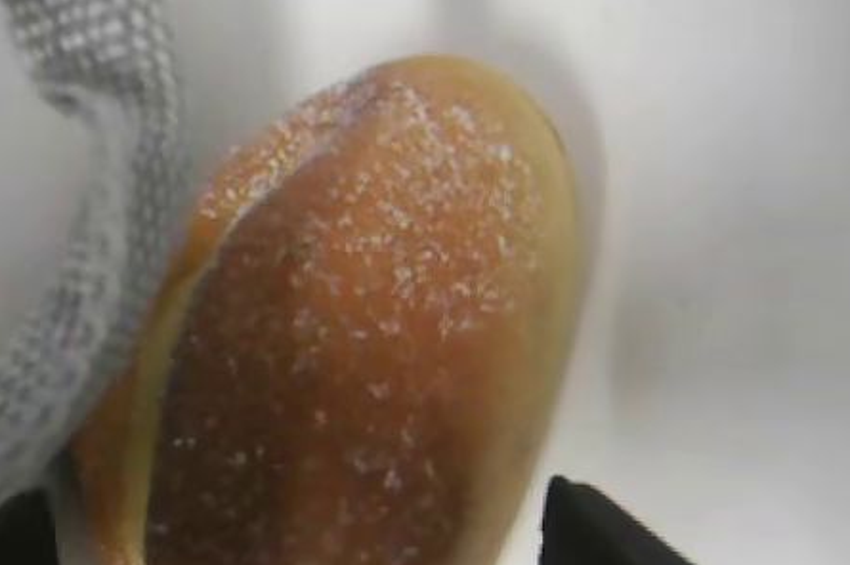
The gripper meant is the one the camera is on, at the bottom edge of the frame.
**Question:** Report the horizontal and vertical correction that brings the gripper in line with the bread near [339, 409].
**Answer:** Right: 5 millimeters, up: 22 millimeters

**Question:** Checking: how far is the bread near [339, 409] from my camera right now?
**Answer:** 110 millimeters

